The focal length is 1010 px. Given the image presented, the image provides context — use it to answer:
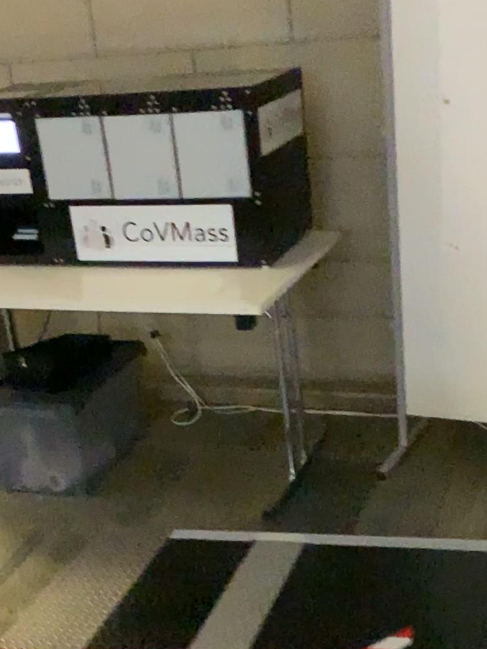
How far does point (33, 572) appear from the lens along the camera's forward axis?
2.84 metres

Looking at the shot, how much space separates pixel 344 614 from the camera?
7.75 feet

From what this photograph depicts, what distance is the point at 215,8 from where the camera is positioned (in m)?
3.69

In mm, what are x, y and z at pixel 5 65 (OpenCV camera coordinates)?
(-926, -1002, 4039)

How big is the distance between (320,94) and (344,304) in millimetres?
796

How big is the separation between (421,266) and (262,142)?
0.61 meters

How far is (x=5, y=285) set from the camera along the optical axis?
3.16 m

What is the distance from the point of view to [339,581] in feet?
8.30

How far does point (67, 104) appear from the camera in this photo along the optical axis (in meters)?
3.08

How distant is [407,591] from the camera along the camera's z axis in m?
2.44

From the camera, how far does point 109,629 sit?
2.51 meters

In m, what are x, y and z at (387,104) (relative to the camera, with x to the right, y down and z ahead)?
(0.45, -0.68, 3.19)

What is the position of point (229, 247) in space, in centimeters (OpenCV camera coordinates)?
(-4, -23, 303)

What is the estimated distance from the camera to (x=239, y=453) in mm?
3460
